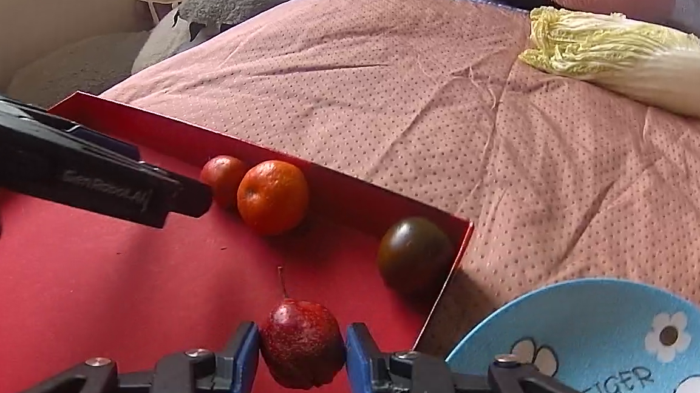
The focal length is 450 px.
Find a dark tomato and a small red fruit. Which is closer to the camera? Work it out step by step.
Dark tomato: at (414, 251), depth ≈ 20.6 cm
Small red fruit: at (224, 178), depth ≈ 26.2 cm
Depths: 20.6 < 26.2
Closer: dark tomato
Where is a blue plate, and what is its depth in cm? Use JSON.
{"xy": [625, 351], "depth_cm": 17.9}
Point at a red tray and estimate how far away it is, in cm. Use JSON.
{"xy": [134, 113], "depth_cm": 32.2}
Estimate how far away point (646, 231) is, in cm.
22.5
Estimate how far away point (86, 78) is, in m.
0.949
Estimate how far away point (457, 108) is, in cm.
33.1
